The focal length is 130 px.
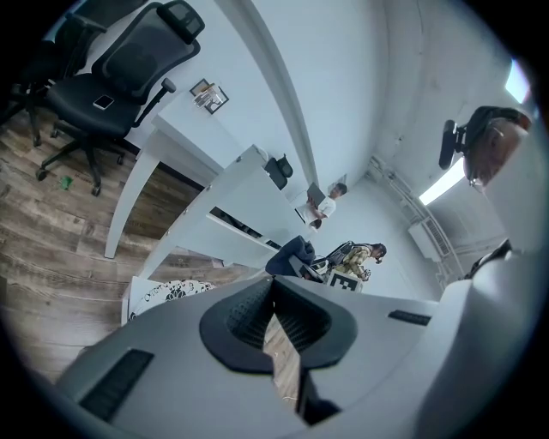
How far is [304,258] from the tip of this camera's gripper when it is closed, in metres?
0.238

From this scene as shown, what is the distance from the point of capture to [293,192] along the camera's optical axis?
8.129 ft

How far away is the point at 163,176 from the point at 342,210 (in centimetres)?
356.8

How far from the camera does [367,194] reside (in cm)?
293.4

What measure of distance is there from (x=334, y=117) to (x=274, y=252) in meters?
1.752

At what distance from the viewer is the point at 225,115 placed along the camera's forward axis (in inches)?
37.29

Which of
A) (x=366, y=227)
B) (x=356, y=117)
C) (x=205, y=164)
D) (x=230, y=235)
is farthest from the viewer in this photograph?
(x=366, y=227)

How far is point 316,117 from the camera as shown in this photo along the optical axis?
1.188 metres

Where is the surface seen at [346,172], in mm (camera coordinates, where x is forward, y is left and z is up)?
(2517, -1608, 967)

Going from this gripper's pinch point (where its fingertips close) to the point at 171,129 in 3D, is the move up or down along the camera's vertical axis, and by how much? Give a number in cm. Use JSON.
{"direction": "up", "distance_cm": 23.5}

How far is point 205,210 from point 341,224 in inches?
133.41

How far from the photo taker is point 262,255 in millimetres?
387

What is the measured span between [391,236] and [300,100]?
336.9 cm

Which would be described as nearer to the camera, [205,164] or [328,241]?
[205,164]

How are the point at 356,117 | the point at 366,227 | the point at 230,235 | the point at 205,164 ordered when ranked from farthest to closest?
the point at 366,227 → the point at 356,117 → the point at 205,164 → the point at 230,235

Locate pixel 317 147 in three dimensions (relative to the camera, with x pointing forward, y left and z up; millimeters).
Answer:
(1593, -611, 946)

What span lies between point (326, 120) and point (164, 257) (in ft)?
6.040

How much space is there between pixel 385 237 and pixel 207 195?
368.2 cm

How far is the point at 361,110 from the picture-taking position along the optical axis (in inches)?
50.41

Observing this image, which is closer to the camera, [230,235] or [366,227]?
[230,235]

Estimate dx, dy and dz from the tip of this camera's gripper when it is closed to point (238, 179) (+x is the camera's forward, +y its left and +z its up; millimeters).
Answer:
(79, 61, 110)

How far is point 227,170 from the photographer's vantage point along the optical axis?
0.600ft

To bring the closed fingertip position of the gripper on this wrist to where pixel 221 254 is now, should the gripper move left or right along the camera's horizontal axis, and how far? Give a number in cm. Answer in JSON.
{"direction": "left", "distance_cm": 13.3}

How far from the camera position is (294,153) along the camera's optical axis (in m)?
1.697

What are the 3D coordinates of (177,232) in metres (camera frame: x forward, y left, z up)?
(0.205, 0.176, -0.029)

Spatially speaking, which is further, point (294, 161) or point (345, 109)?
point (294, 161)

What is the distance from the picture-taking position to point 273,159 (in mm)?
1377
